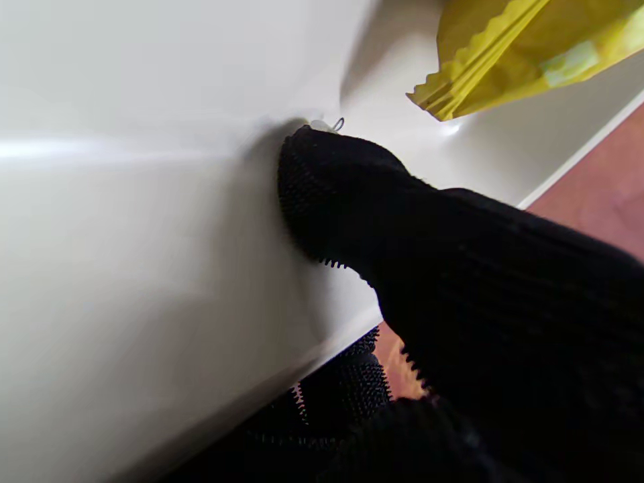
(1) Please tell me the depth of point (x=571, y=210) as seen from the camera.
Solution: 25.1 inches
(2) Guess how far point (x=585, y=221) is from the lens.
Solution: 24.9 inches
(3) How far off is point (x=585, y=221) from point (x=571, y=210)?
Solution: 1.0 inches
